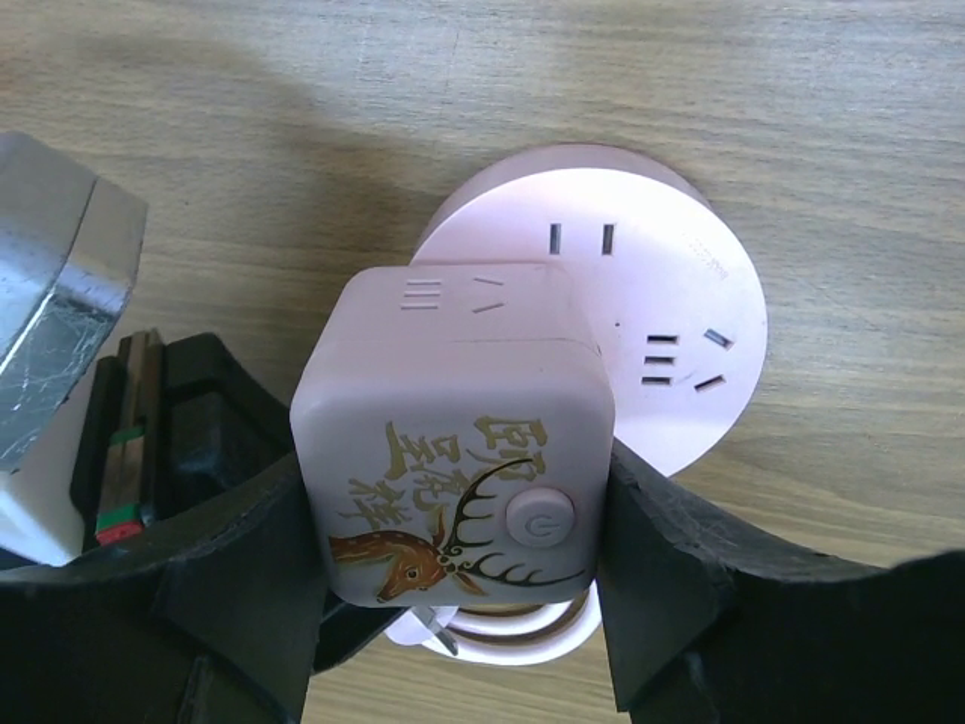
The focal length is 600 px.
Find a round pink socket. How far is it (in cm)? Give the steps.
Location: (664, 302)
Edges: (508, 182), (749, 400)
Apparent size = sqrt((749 - 508)^2 + (400 - 182)^2) = 325 px
Actual size ≈ 8.9 cm
Depth = focal length * actual size / apparent size = 600 * 8.9 / 325 = 16.4 cm
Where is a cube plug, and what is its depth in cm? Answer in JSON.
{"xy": [453, 408], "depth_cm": 10.2}
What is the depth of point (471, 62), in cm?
16.2
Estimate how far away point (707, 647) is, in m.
0.07
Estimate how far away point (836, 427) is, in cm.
18.8
